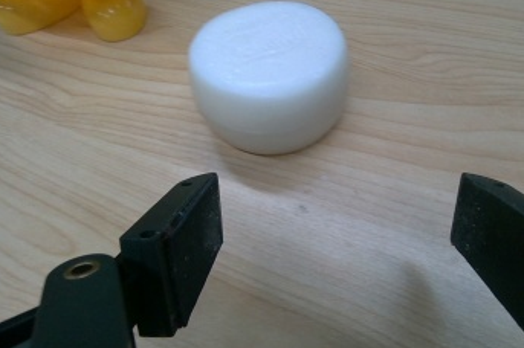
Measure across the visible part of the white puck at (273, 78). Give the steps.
Real size: about 6.0 cm
Opposite edges: (191, 78), (347, 78)
Size in the image = 347 - 191 = 156 px
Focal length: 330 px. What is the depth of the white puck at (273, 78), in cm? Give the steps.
Depth = focal length * real size / size in the image = 330 * 6.0 / 156 = 12.7 cm
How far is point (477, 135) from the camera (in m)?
0.149
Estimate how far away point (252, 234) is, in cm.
12.6
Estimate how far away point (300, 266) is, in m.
0.120
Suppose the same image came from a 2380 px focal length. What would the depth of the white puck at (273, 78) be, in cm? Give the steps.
Depth = focal length * real size / size in the image = 2380 * 6.0 / 156 = 91.5 cm
